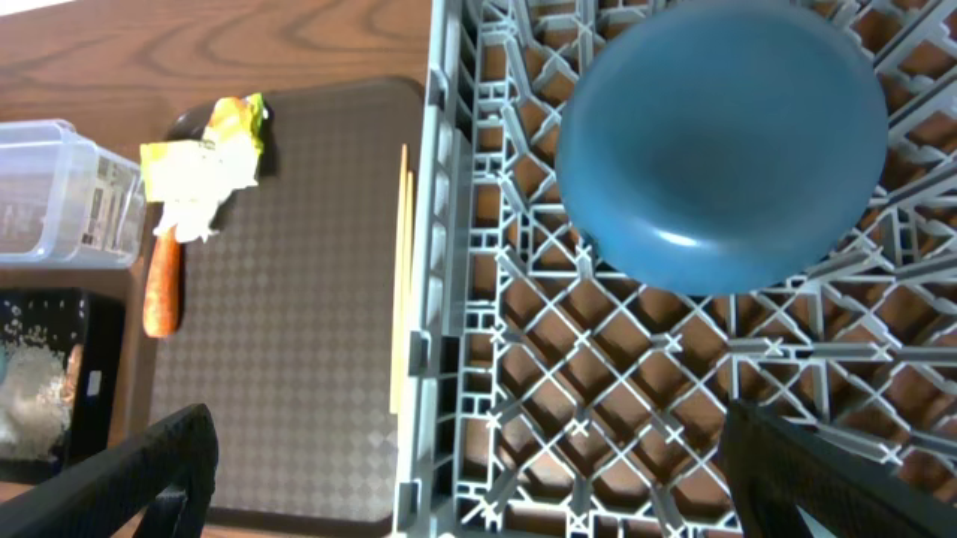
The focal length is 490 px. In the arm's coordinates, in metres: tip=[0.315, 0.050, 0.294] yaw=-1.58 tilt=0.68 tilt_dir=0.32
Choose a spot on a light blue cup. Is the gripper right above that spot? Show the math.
Light blue cup: at (722, 139)
Spot straight below the gripper: (571, 389)
Gap right in the image ≈ 0.097 m
Gap up in the image ≈ 0.145 m
Image right, in the arm's axes = (cos(yaw), sin(yaw)) = (cos(-1.58), sin(-1.58)) = (-0.009, -1.000)
Image up, in the arm's axes = (-sin(yaw), cos(yaw)) = (1.000, -0.009)
Move = gap right × image right + gap up × image up = 0.097 × (-0.009, -1.000) + 0.145 × (1.000, -0.009) = (0.144, -0.098) m
New position = tip + move = (0.315, 0.050) + (0.144, -0.098) = (0.459, -0.048) m
Distance to move = √(0.144² + (-0.098)²) = 0.174 m
Lined up (within 0.02 m)? 0.174 ≥ 0.02, so no
